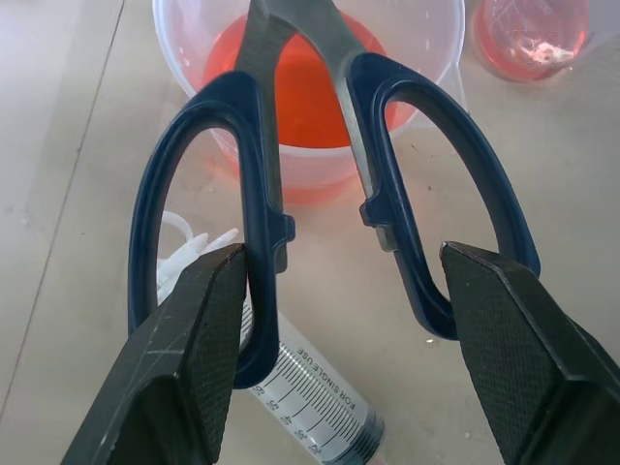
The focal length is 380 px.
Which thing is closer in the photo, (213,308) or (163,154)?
(213,308)

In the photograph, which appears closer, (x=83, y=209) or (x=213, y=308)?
(x=213, y=308)

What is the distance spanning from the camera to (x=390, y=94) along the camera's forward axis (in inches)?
3.83

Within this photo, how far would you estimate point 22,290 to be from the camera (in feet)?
0.617

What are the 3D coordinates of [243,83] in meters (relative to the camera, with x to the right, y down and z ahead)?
(-0.017, -0.041, 0.101)

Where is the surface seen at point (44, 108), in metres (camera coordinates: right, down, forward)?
(-0.136, -0.066, 0.193)

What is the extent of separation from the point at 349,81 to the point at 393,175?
27mm

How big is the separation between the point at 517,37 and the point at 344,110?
179 millimetres

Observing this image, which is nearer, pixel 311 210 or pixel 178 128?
pixel 178 128

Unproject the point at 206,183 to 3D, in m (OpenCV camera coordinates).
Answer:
(-0.054, -0.028, 0.201)

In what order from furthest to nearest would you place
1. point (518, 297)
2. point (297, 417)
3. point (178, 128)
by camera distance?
point (297, 417) > point (178, 128) > point (518, 297)

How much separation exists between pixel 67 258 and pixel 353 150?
168mm

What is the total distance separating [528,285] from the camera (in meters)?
0.070

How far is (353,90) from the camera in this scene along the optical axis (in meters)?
0.095

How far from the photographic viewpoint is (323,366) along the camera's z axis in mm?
177

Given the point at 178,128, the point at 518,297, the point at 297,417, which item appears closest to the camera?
the point at 518,297

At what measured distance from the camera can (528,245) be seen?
0.291 ft

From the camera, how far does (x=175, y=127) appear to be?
0.097m

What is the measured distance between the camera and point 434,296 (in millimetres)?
91

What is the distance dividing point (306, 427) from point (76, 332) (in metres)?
0.124

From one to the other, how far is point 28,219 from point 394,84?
7.53 inches

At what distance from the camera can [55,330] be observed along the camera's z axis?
18.9cm
